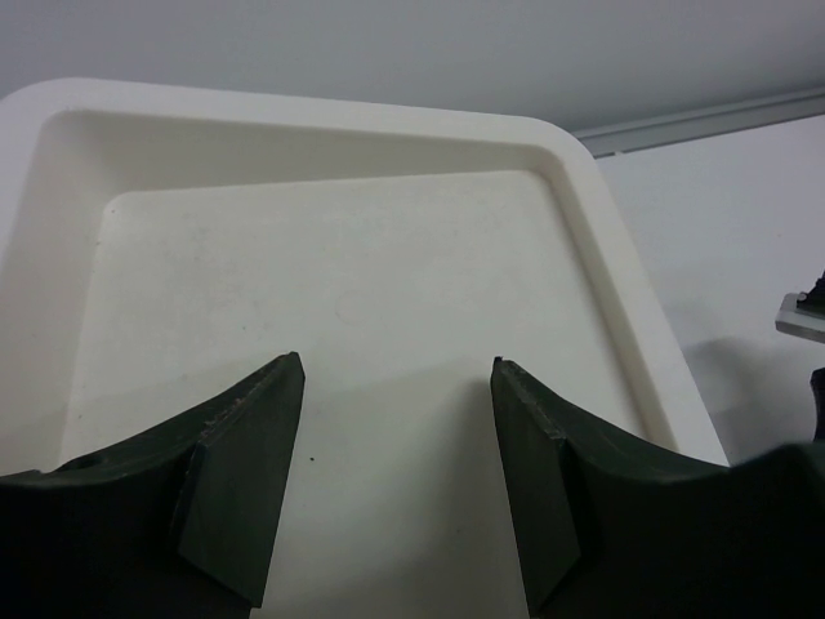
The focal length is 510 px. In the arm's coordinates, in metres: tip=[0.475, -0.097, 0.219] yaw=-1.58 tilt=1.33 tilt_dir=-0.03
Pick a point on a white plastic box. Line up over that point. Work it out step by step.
White plastic box: at (194, 235)
Going straight down, the gripper lands at: (393, 383)
Error right in the picture ≈ -0.069 m
Error up in the picture ≈ 0.050 m
Picture right, in the arm's axes = (cos(yaw), sin(yaw)) = (cos(-1.58), sin(-1.58)) = (-0.009, -1.000)
Picture up, in the arm's axes = (-sin(yaw), cos(yaw)) = (1.000, -0.009)
Move = error right * picture right + error up * picture up = -0.069 * (-0.009, -1.000) + 0.050 * (1.000, -0.009) = (0.051, 0.069) m
Goal = tip + move = (0.475, -0.097) + (0.051, 0.069) = (0.526, -0.028) m
Distance to move = sqrt(0.051^2 + 0.069^2) = 0.086 m
Lined up before the move (within 0.02 m)? 0.086 >= 0.02, so no
